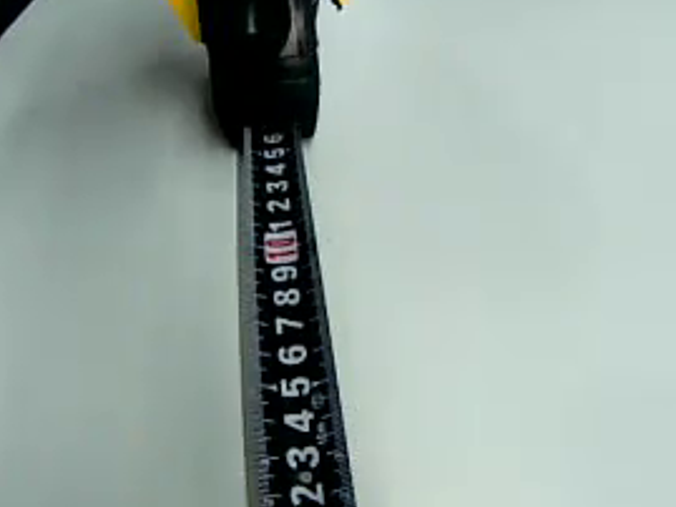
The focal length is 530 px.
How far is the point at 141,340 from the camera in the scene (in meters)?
0.16

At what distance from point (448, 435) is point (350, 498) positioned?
0.127 ft

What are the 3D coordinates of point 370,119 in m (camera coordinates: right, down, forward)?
(0.015, -0.060, 0.235)

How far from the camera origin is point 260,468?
121 mm

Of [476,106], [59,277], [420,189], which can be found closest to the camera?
[59,277]

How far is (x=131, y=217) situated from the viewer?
19.7 centimetres

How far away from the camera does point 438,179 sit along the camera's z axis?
20.8cm

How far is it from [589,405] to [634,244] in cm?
7.7

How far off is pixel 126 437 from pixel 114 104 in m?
0.18

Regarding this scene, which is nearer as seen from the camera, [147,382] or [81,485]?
[81,485]

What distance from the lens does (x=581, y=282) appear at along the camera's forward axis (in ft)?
0.58

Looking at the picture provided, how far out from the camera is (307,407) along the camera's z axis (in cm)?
13.2

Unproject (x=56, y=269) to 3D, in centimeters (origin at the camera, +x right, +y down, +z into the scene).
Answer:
(-10.5, 0.5, 18.0)

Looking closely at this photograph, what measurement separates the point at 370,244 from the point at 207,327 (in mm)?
63

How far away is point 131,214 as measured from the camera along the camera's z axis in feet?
0.65

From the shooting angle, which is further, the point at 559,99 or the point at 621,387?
the point at 559,99

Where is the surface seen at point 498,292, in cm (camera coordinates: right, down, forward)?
(5.4, 1.2, 17.3)

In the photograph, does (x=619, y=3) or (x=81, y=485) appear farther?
(x=619, y=3)

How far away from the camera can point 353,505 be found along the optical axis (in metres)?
0.11

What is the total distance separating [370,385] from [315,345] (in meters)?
0.02

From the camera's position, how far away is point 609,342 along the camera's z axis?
0.16 m

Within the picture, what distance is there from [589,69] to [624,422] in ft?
0.71

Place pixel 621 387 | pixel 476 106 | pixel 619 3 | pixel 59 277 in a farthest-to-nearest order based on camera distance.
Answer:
pixel 619 3, pixel 476 106, pixel 59 277, pixel 621 387
